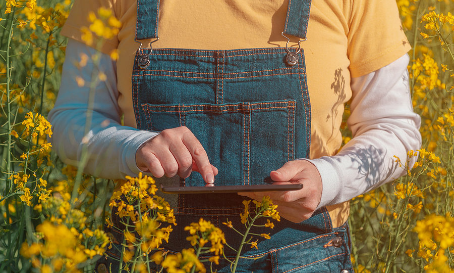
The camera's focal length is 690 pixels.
Prompt: Would you say the white long-sleeve shirt or the tablet is farther from the camera?
Response: white long-sleeve shirt

Prompt: What is the longest measurement of the metal buckle on strap at pixel (291,54), in centimetres? Just the number.
Response: 6.1

Prompt: how long the tablet in real life
Give it in centimetres. Just the number.
Response: 20.1

Prompt: depth of the metal buckle on strap at pixel (291,54)
Give it in centimetres. Just the number.
Response: 118.1

